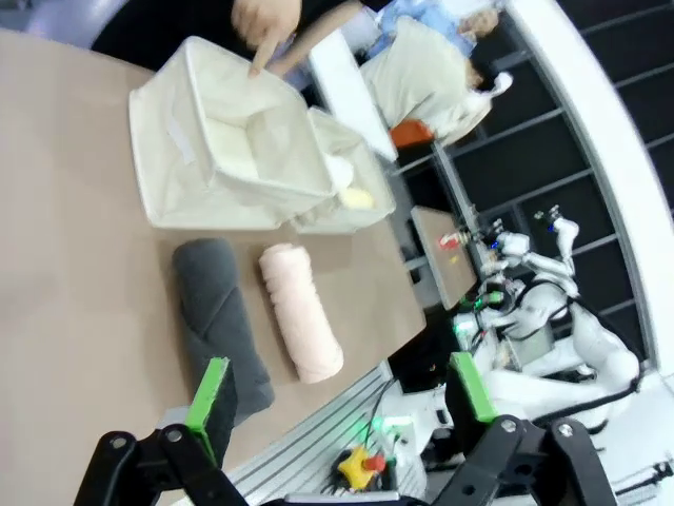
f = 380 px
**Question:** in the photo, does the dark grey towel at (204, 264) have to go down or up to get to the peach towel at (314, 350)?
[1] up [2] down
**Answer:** [2] down

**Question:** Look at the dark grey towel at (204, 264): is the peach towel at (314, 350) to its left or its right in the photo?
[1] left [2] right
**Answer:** [2] right

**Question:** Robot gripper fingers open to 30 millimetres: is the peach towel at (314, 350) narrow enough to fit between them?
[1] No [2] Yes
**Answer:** [1] No

